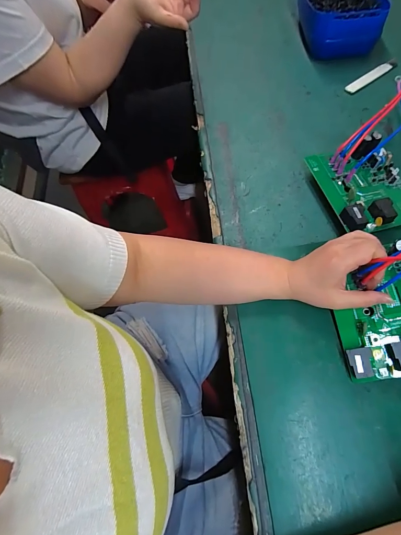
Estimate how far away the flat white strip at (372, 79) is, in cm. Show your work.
Opposite edges: (346, 92), (394, 62)
Real size ≈ 11.1 cm
Size in the image = √((394 − 346)² + (92 − 62)²) = 57 px
Focal length ≈ 300 px
Distance = focal length × real size / size in the image = 300 × 11.1 / 57 = 58.4 cm
